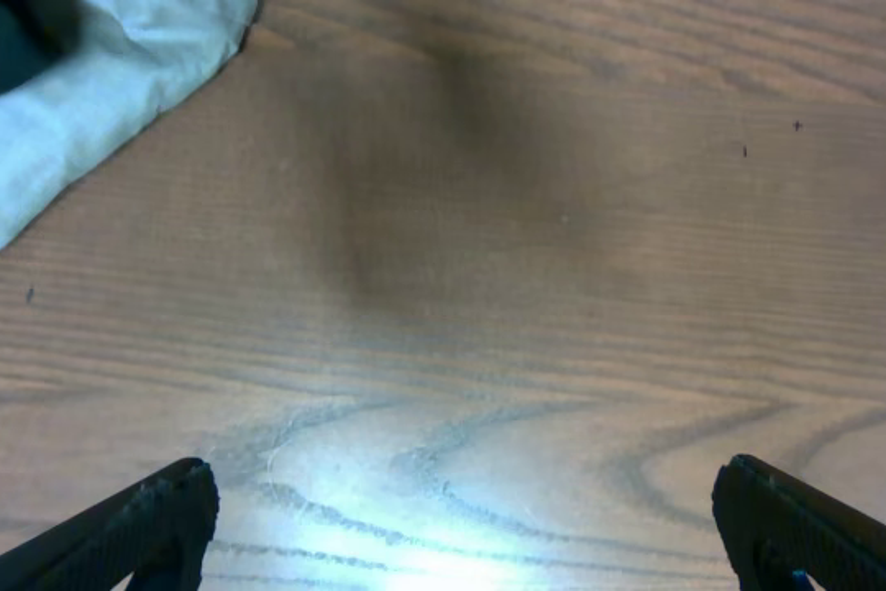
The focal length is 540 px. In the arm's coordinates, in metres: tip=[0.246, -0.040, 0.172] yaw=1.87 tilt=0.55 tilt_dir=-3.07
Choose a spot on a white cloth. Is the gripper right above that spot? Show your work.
White cloth: pixel (25, 142)
Where the gripper would land: (416, 390)
Offset right in the image ≈ -0.171 m
Offset up in the image ≈ 0.108 m
Image right, in the arm's axes = (cos(yaw), sin(yaw)) = (cos(1.87), sin(1.87)) = (-0.295, 0.956)
Image up, in the arm's axes = (-sin(yaw), cos(yaw)) = (-0.956, -0.295)
Move = offset right · image right + offset up · image up = -0.171 · (-0.295, 0.956) + 0.108 · (-0.956, -0.295) = (-0.053, -0.195) m
New position = tip + move = (0.246, -0.040) + (-0.053, -0.195) = (0.193, -0.235) m
Distance to move = √((-0.053)² + (-0.195)²) = 0.202 m
Lined up (within 0.02 m)? 0.202 ≥ 0.02, so no
